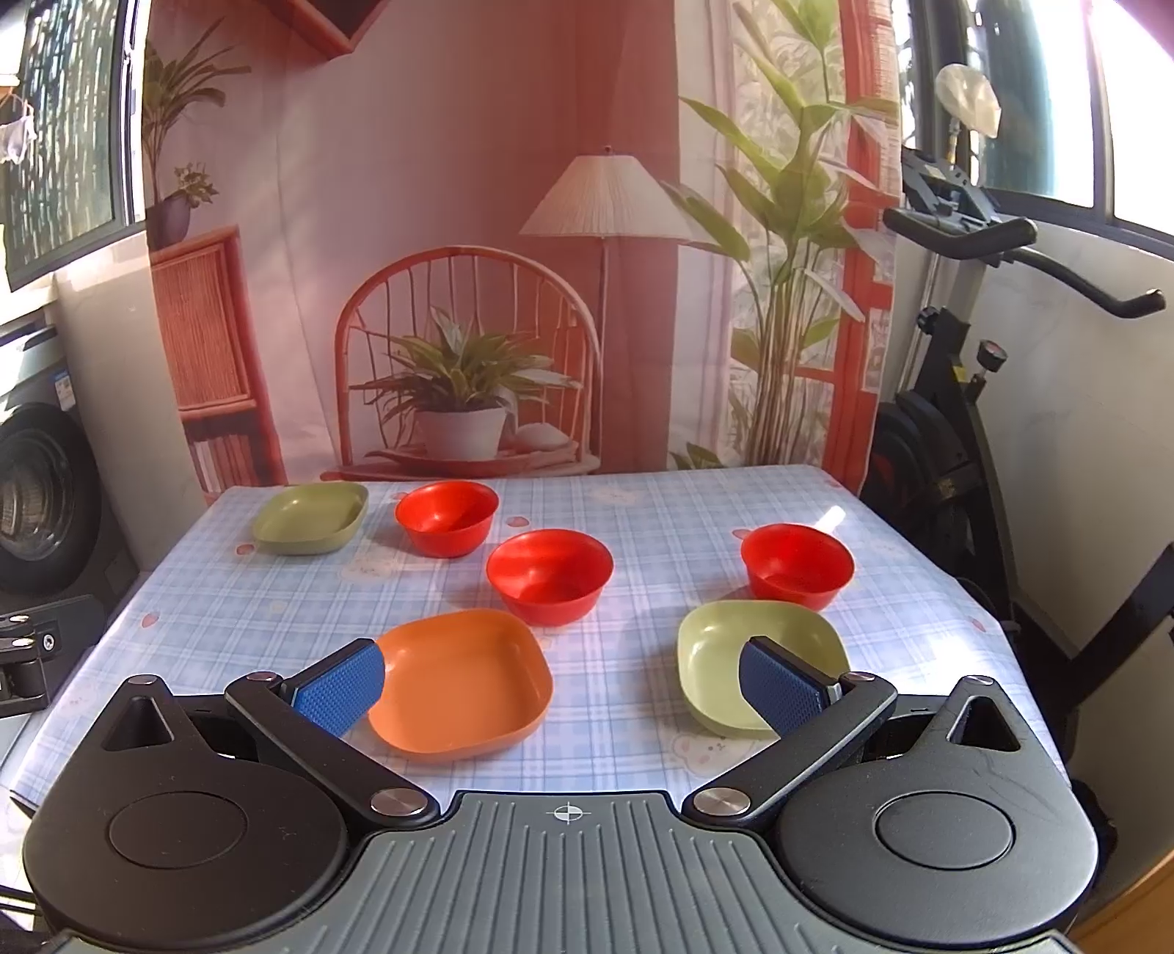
the red bowl near (552, 577) how wide
(A) 11.5 centimeters
(B) 7.0 centimeters
-> A
Can you see whether the red bowl near (552, 577) or the pale green dish near (312, 518) is farther from the camera?
(A) the red bowl
(B) the pale green dish
-> B
Tell me the distance between the camera and the orange plate near (467, 687).
(A) 44.6 centimeters
(B) 68.1 centimeters
-> A
